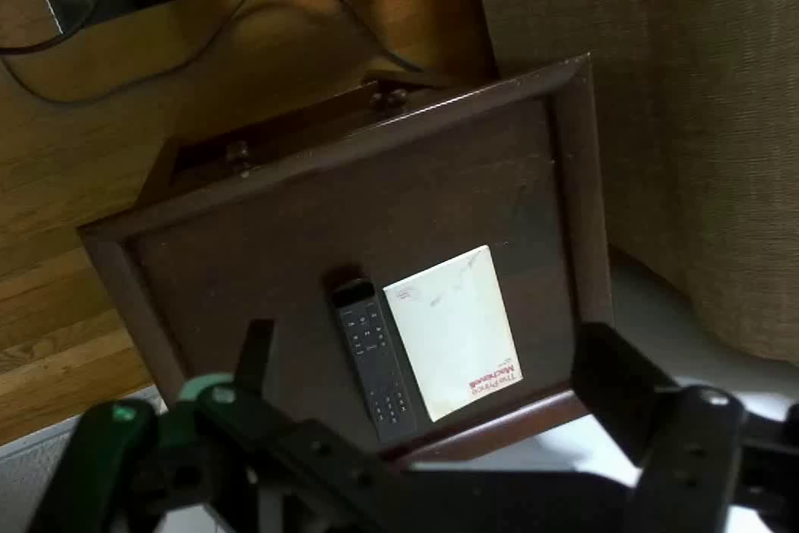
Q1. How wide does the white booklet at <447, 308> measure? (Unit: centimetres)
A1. 12.2 centimetres

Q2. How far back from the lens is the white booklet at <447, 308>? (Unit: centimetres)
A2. 61.9 centimetres

